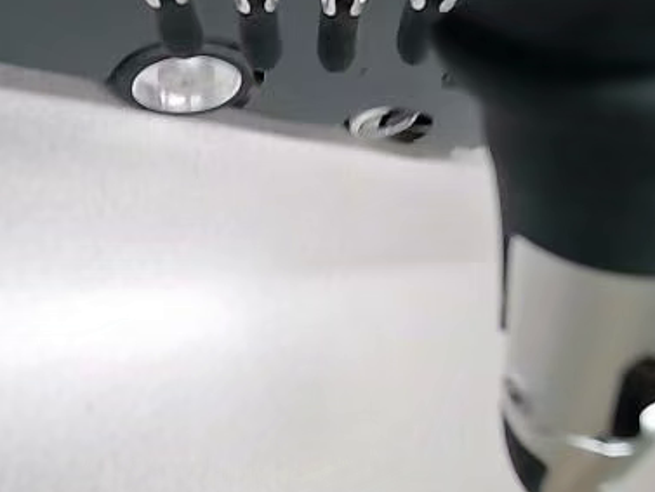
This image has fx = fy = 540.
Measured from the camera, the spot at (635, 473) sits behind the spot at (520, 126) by 89 cm.
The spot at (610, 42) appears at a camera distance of 5 cm.
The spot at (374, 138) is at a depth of 91 cm.
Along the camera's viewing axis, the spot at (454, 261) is 90 cm out.
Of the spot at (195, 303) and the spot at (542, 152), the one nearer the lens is the spot at (542, 152).
